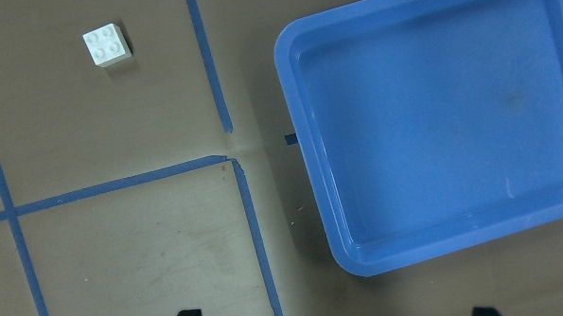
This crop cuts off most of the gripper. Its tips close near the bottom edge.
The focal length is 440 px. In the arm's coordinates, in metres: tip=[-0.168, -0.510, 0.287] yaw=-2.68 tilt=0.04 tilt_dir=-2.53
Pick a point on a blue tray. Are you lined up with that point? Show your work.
Blue tray: at (447, 96)
Going straight down, the gripper lands at: (305, 183)
Offset right in the image: about 0.147 m
Offset up in the image: about 0.087 m
Image right, in the arm's axes = (cos(yaw), sin(yaw)) = (cos(-2.68), sin(-2.68)) = (-0.895, -0.445)
Image up, in the arm's axes = (-sin(yaw), cos(yaw)) = (0.445, -0.895)
Move = offset right * image right + offset up * image up = 0.147 * (-0.895, -0.445) + 0.087 * (0.445, -0.895) = (-0.093, -0.143) m
Target = tip + move = (-0.168, -0.510) + (-0.093, -0.143) = (-0.261, -0.653) m
Distance to move = sqrt((-0.093)^2 + (-0.143)^2) = 0.171 m
Lined up (within 0.02 m)? 0.171 >= 0.02, so no
